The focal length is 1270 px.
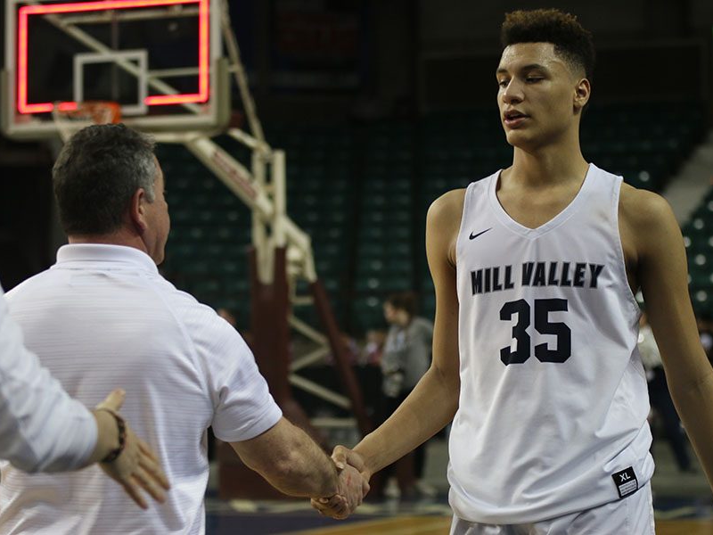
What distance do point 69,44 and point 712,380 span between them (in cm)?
1021

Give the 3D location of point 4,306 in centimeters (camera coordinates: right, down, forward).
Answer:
(-57, 6, 207)

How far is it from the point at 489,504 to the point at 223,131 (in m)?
7.31

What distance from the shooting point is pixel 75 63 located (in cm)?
1092

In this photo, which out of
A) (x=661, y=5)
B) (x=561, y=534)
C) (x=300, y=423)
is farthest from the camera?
(x=661, y=5)

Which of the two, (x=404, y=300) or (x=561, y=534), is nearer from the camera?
(x=561, y=534)

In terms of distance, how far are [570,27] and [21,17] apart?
8.11 metres

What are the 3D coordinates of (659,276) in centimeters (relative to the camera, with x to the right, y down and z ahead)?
(76, 2, 319)

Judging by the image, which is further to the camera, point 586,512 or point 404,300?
point 404,300

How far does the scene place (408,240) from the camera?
1916 cm

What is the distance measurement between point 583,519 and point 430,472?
10.3 metres

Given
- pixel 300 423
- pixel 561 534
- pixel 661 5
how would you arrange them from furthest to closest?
1. pixel 661 5
2. pixel 300 423
3. pixel 561 534

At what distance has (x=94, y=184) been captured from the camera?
9.31 feet

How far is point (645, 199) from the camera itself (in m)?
3.23

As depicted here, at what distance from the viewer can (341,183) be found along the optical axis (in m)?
20.8

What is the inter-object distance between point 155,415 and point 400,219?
55.8 feet

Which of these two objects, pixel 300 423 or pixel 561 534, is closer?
pixel 561 534

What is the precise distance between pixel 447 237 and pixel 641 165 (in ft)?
55.3

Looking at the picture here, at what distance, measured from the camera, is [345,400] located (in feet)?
45.3

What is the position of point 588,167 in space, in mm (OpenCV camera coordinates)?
(626, -271, 3430)

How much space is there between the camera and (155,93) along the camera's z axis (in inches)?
564

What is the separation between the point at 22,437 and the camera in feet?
6.60

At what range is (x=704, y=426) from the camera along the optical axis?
3.18 m
